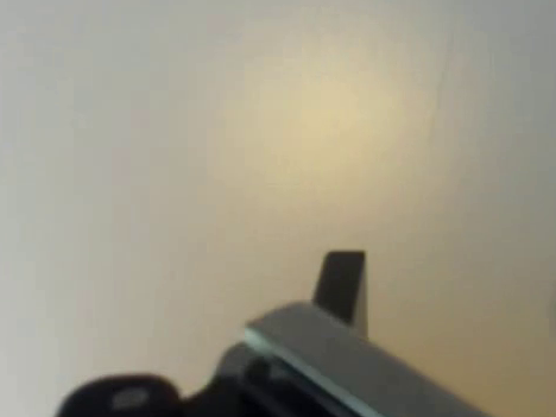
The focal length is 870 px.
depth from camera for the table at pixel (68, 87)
38.6 cm.
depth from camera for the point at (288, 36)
34.2 cm.
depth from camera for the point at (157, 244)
38.7 cm.
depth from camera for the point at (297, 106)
34.7 cm.
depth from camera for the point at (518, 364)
33.6 cm.
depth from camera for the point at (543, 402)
33.6 cm.
